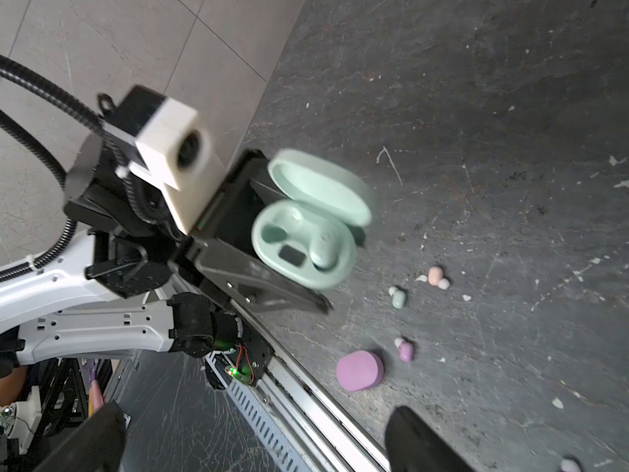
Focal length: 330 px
The estimated depth of the surface at (x=513, y=426) from the camera is 0.362 m.
The camera sees the surface at (x=81, y=432) at a depth of 0.071 m.
From the viewpoint of this photo, the surface at (x=142, y=126) is 0.149 m away.
In camera coordinates, the surface at (x=457, y=172) has a depth of 0.455 m.
In this image, the depth of the surface at (x=529, y=33) is roughly 0.451 m.
